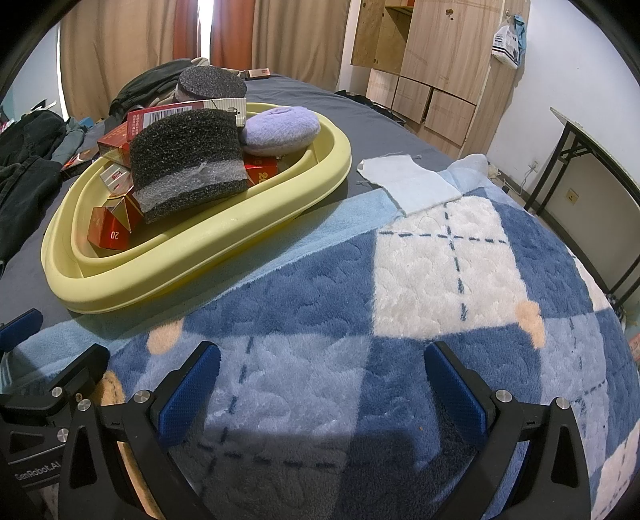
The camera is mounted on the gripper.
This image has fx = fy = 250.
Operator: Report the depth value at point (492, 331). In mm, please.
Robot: around 146mm
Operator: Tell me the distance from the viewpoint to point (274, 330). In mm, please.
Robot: around 146mm
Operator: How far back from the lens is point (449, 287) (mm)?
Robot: around 171mm
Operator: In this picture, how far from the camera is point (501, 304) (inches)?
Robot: around 6.3in
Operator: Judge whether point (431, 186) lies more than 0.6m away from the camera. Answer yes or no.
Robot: no
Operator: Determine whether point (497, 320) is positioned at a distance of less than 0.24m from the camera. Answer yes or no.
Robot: yes
